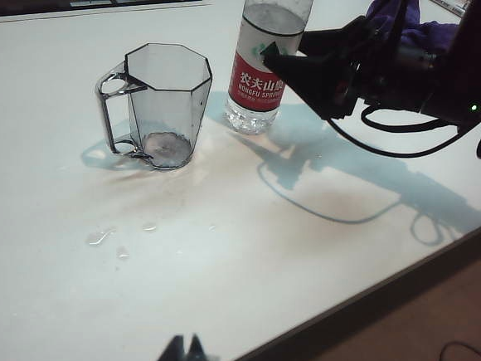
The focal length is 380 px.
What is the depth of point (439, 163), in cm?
48.3
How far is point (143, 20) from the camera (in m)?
0.60
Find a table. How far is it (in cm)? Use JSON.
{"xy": [199, 274], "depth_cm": 33.1}
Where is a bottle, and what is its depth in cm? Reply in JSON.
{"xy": [255, 82], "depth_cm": 41.0}
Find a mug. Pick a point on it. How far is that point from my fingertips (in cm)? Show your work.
Where the fingertips would meet: at (185, 351), depth ≈ 9.5 cm
Mug: at (166, 100), depth ≈ 33.2 cm
Forward = object depth − fingertip depth = 33.2 − 9.5 = 23.7 cm
Right of the fingertips ≈ -4.1 cm
Down from the fingertips ≈ -12.6 cm
Distance = √(forward² + right² + down²) = √(23.7² + (-4.1)² + (-12.6)²) = 27.2 cm
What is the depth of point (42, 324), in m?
0.28
